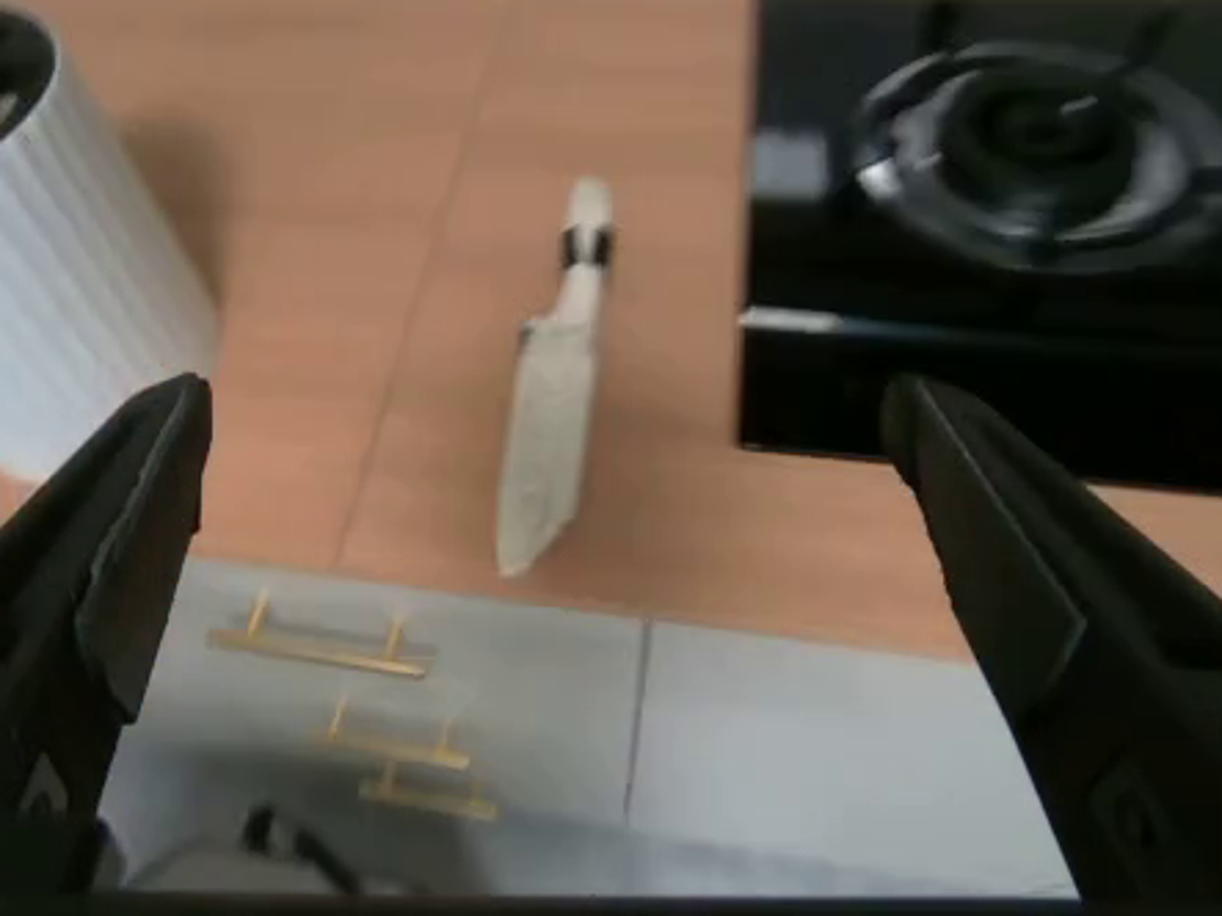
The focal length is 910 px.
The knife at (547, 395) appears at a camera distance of 17.6 inches.
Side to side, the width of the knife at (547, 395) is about 1.5 inches.
